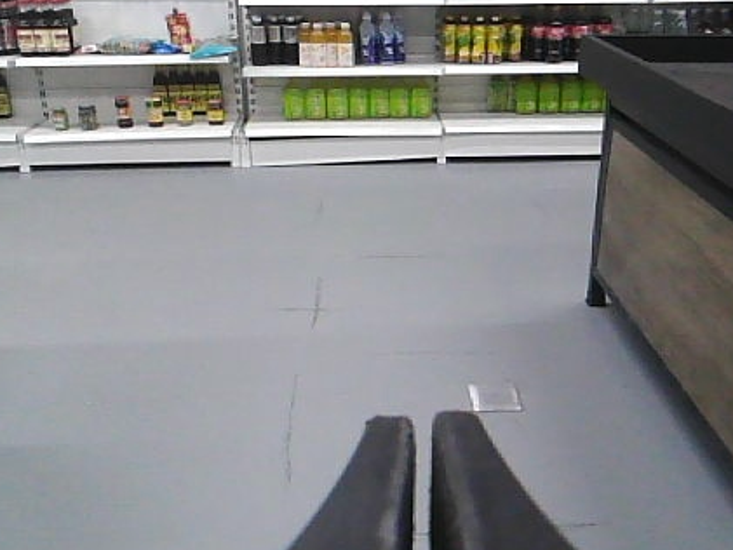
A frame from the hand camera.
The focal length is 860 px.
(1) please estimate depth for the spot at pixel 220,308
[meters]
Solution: about 2.557 meters
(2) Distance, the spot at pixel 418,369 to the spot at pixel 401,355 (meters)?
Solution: about 0.088 meters
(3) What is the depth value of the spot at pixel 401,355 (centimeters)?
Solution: about 225.1 centimeters
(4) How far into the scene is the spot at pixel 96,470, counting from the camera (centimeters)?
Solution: about 182.7 centimeters
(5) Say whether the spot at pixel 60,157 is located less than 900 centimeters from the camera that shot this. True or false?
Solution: true
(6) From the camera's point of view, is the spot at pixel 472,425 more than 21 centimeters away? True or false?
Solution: false
